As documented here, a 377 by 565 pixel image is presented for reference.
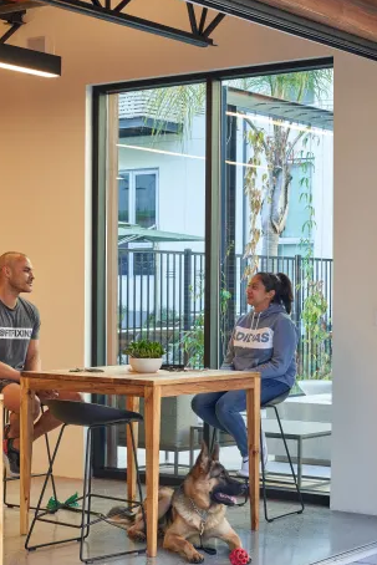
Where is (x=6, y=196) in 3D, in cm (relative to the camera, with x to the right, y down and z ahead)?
(-142, -68, 931)

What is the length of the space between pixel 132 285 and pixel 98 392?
2.40 metres

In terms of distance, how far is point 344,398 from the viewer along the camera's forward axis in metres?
7.47

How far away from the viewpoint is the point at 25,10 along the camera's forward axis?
906 centimetres

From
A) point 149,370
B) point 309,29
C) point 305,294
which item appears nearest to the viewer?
point 309,29

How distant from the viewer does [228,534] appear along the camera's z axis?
6196mm

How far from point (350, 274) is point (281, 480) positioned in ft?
5.03

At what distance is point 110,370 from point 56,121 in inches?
109

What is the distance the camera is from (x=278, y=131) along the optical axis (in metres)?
8.05

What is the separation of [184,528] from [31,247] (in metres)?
3.49

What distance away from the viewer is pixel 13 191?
927 cm

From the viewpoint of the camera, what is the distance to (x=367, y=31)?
5923 mm

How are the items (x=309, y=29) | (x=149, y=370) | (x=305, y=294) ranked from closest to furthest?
(x=309, y=29) → (x=149, y=370) → (x=305, y=294)

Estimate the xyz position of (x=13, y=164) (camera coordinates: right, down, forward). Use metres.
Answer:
(-1.37, -0.92, 9.27)

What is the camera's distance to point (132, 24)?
21.4ft

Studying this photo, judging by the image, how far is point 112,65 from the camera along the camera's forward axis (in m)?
8.69

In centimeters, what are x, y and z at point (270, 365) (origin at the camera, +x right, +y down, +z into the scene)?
(50, 51, 728)

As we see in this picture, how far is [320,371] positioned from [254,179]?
4.57 feet

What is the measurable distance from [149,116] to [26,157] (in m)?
1.11

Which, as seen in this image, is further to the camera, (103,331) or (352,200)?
(103,331)

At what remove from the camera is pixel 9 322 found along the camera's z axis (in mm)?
7503

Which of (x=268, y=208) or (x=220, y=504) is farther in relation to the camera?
(x=268, y=208)
